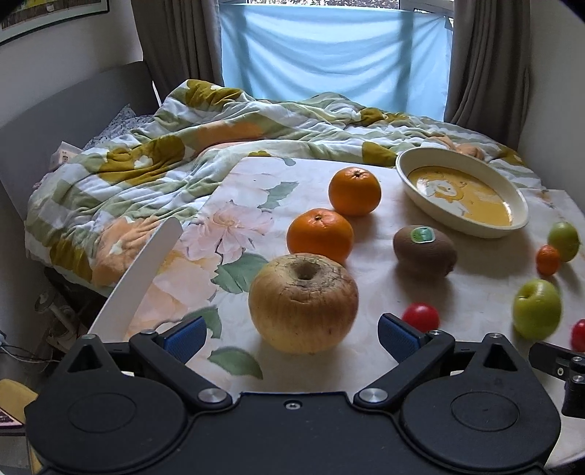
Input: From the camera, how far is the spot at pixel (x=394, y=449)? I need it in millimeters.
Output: 42
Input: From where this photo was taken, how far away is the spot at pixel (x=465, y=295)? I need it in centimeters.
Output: 21.4
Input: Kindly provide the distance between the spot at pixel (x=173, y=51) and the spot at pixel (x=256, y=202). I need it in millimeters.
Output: 1440
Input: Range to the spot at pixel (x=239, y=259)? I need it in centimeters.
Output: 25.8
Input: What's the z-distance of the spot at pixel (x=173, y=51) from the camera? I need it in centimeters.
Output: 108.0
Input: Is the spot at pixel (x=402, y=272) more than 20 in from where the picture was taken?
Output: no
